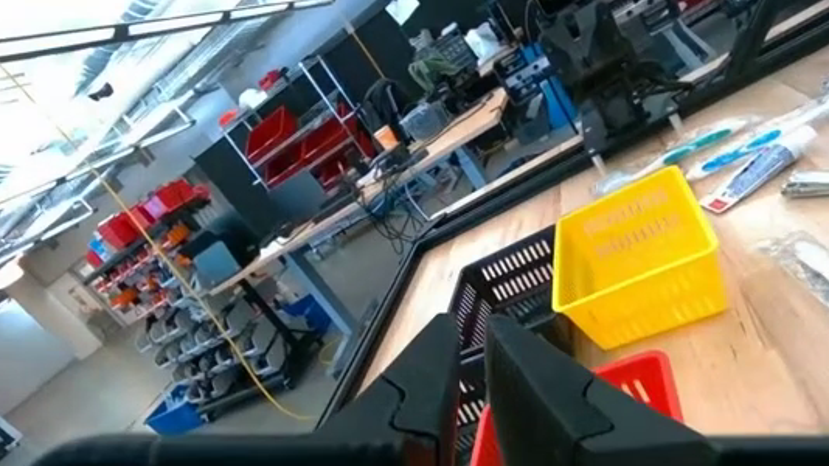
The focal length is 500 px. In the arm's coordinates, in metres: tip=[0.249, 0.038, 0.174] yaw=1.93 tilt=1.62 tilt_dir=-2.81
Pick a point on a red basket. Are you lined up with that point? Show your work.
Red basket: pixel (641, 375)
Spot straight below the gripper: below the picture
Error right in the picture ≈ 0.040 m
Error up in the picture ≈ 0.139 m
Picture right, in the arm's axes = (cos(yaw), sin(yaw)) = (cos(1.93), sin(1.93)) = (-0.352, 0.936)
Picture up, in the arm's axes = (-sin(yaw), cos(yaw)) = (-0.936, -0.352)
Move = error right × picture right + error up × picture up = 0.040 × (-0.352, 0.936) + 0.139 × (-0.936, -0.352) = (-0.144, -0.011) m
Goal = tip + move = (0.249, 0.038) + (-0.144, -0.011) = (0.105, 0.027) m
Length of the move = √((-0.144)² + (-0.011)²) = 0.144 m
Lined up (within 0.02 m)? 0.144 ≥ 0.02, so no
